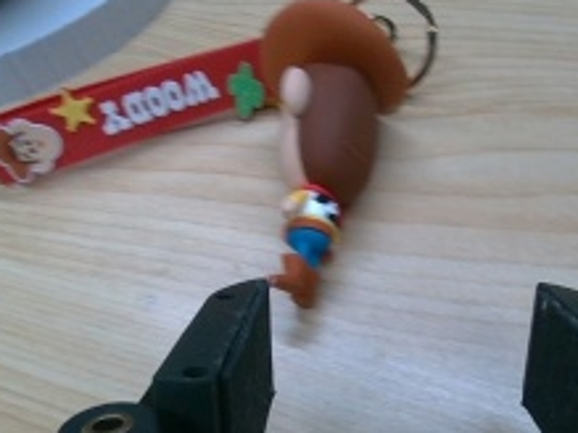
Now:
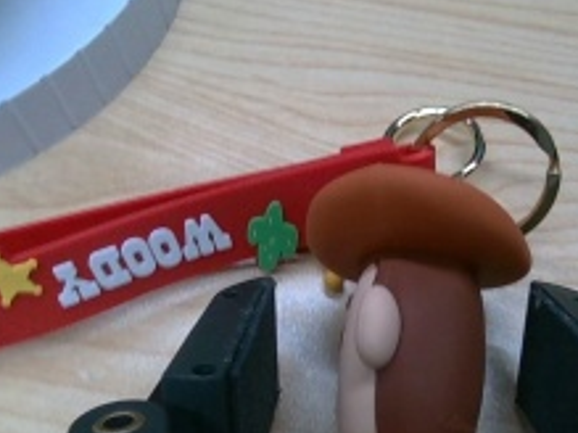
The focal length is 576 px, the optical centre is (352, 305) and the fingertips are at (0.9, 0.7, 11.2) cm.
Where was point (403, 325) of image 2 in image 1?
[315, 92]
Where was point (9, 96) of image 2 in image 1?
[70, 20]
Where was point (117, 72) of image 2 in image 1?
[142, 12]
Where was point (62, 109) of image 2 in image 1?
[105, 34]
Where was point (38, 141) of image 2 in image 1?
[89, 57]
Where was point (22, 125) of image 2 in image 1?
[78, 45]
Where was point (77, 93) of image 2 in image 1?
[115, 24]
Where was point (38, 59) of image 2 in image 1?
[88, 0]
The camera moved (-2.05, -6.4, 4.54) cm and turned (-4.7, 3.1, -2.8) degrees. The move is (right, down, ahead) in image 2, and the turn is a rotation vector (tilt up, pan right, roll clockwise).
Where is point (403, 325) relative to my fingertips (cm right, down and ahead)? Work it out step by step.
In image 1: (315, 92)
Lens distortion: small
Without the rotation = (315, 92) rotated by (4.7, -3.1, 2.8) degrees = (294, 33)
Parallax in y = 33 − 325 = -292 px
Pixels from centre = 33 − 305 = -272 px
Depth = (focal length × move down − pixels from centre × move ahead) ÷ parallax = (576 × (-6.4) − (-272) × 4.54) ÷ (-292) = (-3686.4 − (-1234.88)) ÷ (-292) = -2451.52 ÷ (-292) = 8.4 cm
Right of the camera = (x − centre x) × depth ÷ focal length = (403 − 352) × 8.4 ÷ 576 = 0.7 cm
Down from the camera = (y − centre y) × depth ÷ focal length = (325 − 305) × 8.4 ÷ 576 = 0.3 cm
From the fingertips = (right, down, depth) − fingertips = (0.7, 0.3, 8.4) − (0.9, 0.7, 11.2) = (-0.2, -0.4, -2.8) cm
Between the fingers? maybe
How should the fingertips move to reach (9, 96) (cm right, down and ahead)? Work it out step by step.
In image 1: (70, 20)
Lens distortion: small
Without the rotation = (70, 20) rotated by (4.7, -3.1, 2.8) degrees = (32, -67)
Parallax in y = -67 − 96 = -163 px
Pixels from centre = -67 − 305 = -372 px
Depth = (focal length × move down − pixels from centre × move ahead) ÷ parallax = (576 × (-6.4) − (-372) × 4.54) ÷ (-163) = (-3686.4 − (-1688.88)) ÷ (-163) = -1997.52 ÷ (-163) = 12.3 cm
Right of the camera = (x − centre x) × depth ÷ focal length = (9 − 352) × 12.3 ÷ 576 = -7.3 cm
Down from the camera = (y − centre y) × depth ÷ focal length = (96 − 305) × 12.3 ÷ 576 = -4.5 cm
From the fingertips = (right, down, depth) − fingertips = (-7.3, -4.5, 12.3) − (0.9, 0.7, 11.2) = (-8.2, -5.2, 1.1) cm
Between the fingers? no
